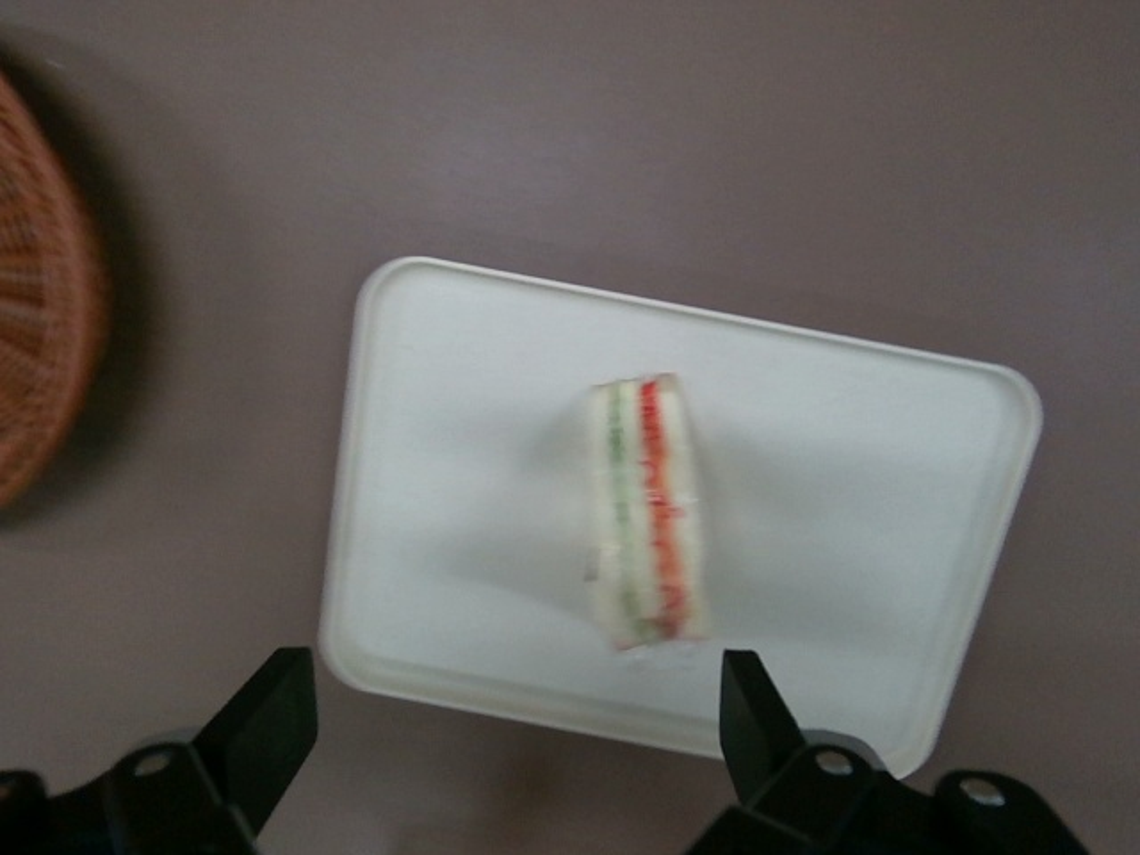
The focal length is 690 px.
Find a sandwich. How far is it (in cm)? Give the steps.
Pixel: (647, 517)
Endpoints: (592, 513), (699, 508)
Size in the image = √((699 - 592)² + (513 - 508)²) = 107 px
Real size ≈ 5.6 cm
Distance = focal length × real size / size in the image = 690 × 5.6 / 107 = 36.1 cm
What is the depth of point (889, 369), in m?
0.38
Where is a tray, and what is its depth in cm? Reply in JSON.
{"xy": [855, 517], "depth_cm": 39.9}
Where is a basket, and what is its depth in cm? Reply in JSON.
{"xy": [38, 321], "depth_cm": 38.2}
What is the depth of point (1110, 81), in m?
0.35
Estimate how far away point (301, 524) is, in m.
0.42
